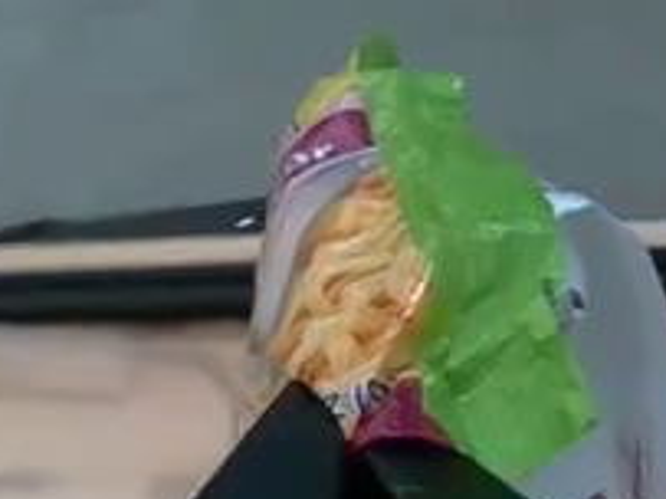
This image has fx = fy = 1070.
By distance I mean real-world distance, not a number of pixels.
<question>Please give distance of pixel (1, 113) from pixel (129, 34). Roughly is fine. Don't use digits.</question>
<answer>one foot</answer>
<question>Give me the direct distance from pixel (441, 182) to pixel (142, 54). Roughly is fine. Don't use digits.</question>
<answer>six feet</answer>
<question>What's the z-distance of pixel (1, 113) from the camera? Roughly is fine. Don't use digits.</question>
<answer>six feet</answer>
